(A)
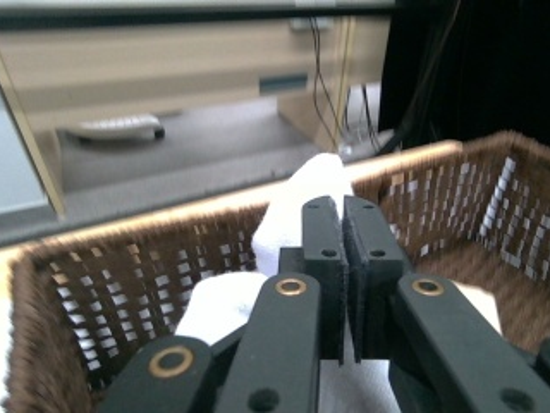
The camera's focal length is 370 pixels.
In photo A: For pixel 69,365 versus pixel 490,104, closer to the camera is pixel 69,365.
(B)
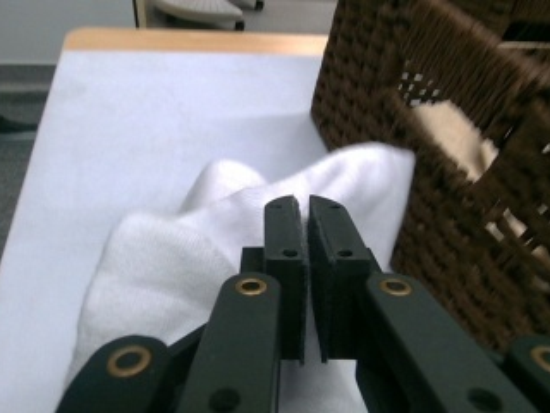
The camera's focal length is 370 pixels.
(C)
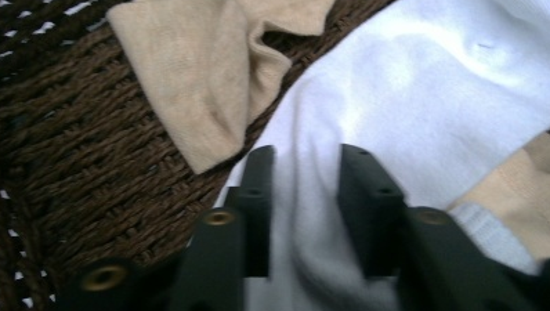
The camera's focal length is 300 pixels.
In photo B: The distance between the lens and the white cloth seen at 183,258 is twelve centimetres.
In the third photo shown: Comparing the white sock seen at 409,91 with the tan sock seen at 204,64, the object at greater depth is the tan sock.
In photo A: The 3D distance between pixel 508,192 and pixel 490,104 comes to one hundred twenty-two centimetres.
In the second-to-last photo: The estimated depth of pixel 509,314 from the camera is fifteen centimetres.
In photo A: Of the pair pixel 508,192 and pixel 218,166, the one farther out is pixel 218,166.
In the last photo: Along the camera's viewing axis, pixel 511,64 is ten centimetres out.
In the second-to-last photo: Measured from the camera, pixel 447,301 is eighteen centimetres away.
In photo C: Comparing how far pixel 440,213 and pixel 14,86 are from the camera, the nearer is pixel 440,213.
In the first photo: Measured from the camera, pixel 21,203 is one hundred thirty-two centimetres away.
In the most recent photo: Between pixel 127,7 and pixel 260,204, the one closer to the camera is pixel 260,204.
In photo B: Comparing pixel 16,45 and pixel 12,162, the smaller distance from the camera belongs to pixel 12,162.
